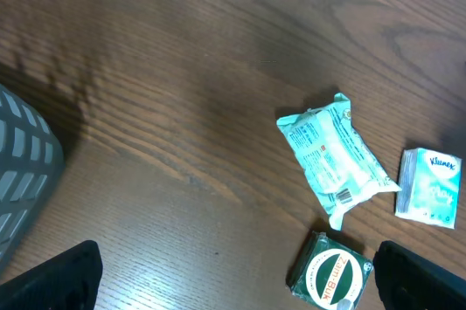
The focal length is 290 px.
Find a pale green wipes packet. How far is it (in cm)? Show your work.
Pixel: (347, 177)
Edge pixels: (313, 109), (362, 201)
Apparent size = sqrt((362 - 313)^2 + (201 - 109)^2) = 104 px
Real size ≈ 10.0 cm
Distance from the camera = focal length * real size / apparent size = 290 * 10.0 / 104 = 27.9 cm
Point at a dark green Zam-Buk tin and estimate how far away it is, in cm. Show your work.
Pixel: (327, 279)
Edge pixels: (299, 259), (362, 291)
Apparent size = sqrt((362 - 299)^2 + (291 - 259)^2) = 71 px
Real size ≈ 6.5 cm
Distance from the camera = focal length * real size / apparent size = 290 * 6.5 / 71 = 26.5 cm
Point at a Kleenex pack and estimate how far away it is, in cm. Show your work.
Pixel: (430, 168)
Edge pixels: (424, 222), (433, 151)
Apparent size = sqrt((433 - 424)^2 + (222 - 151)^2) = 72 px
Real size ≈ 7.4 cm
Distance from the camera = focal length * real size / apparent size = 290 * 7.4 / 72 = 29.8 cm
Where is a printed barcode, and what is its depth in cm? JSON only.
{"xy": [343, 196], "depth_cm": 27.3}
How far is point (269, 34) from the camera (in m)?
0.324
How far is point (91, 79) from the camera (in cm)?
29.7
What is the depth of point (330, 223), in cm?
28.3
